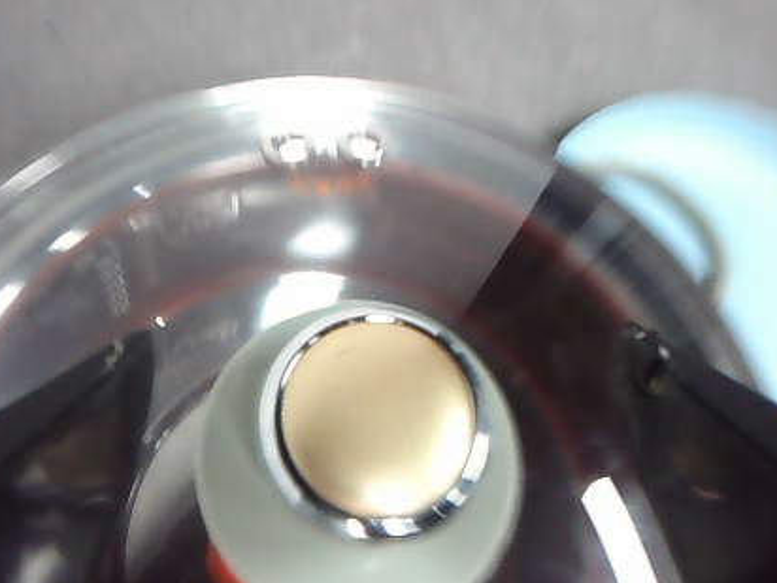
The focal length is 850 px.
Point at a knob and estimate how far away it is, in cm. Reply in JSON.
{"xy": [374, 417], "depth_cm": 16.9}
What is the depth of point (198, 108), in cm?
26.6
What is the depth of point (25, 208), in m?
0.240
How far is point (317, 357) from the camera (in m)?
0.175
